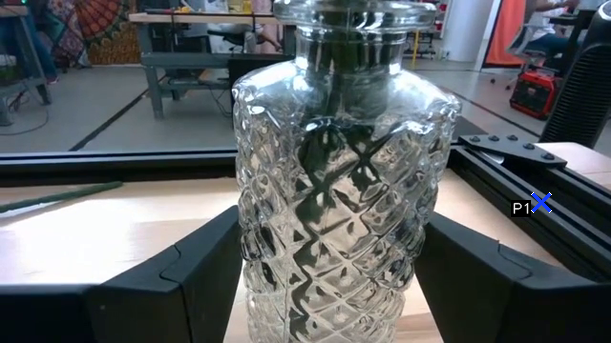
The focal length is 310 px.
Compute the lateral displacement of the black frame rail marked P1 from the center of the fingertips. right: 0.15 m
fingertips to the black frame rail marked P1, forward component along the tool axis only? 0.09 m
